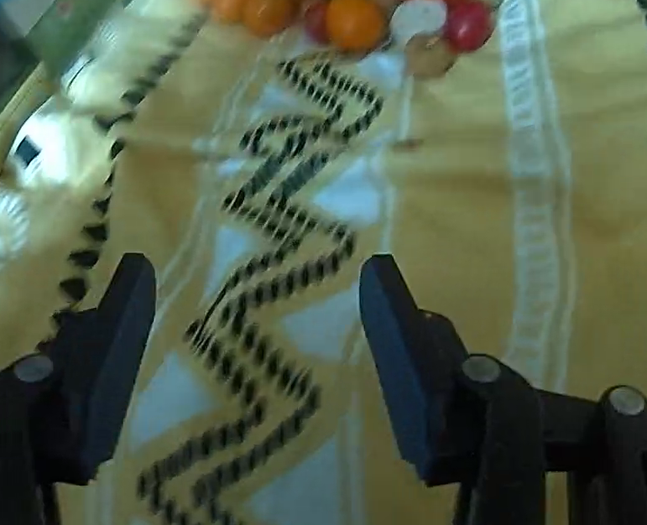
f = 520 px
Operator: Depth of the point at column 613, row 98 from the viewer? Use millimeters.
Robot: 217 millimeters
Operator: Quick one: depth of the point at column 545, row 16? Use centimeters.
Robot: 25.8 centimeters
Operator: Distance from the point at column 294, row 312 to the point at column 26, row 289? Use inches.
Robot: 6.3 inches
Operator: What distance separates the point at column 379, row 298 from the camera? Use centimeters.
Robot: 10.6 centimeters
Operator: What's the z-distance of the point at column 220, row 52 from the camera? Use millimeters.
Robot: 328 millimeters
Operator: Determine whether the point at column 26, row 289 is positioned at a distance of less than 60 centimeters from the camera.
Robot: Yes
